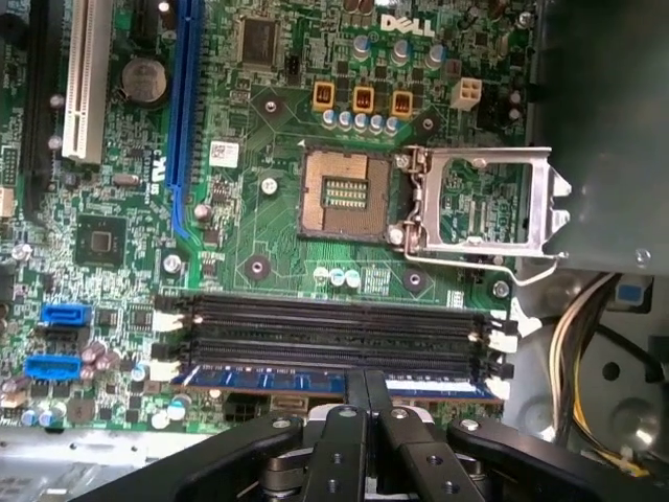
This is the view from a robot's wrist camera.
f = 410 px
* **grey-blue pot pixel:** no grey-blue pot in view
* **green motherboard pixel:** (271, 226)
* **bare processor socket (x, y):** (346, 194)
* **the ram near (262, 383) depth from viewpoint:** 17 cm
